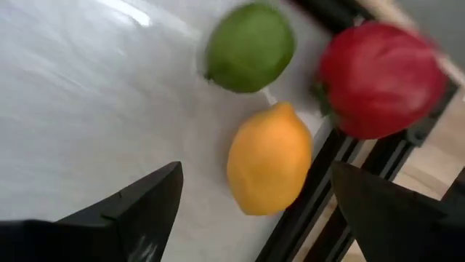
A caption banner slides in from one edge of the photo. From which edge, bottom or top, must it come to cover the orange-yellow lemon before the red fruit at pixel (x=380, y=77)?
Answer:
bottom
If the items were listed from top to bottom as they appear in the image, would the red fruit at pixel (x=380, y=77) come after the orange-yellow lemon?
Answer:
no
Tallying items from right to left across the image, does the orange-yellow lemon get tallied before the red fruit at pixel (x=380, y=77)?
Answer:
no
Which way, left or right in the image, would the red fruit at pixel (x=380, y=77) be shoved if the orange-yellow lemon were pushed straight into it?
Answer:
right
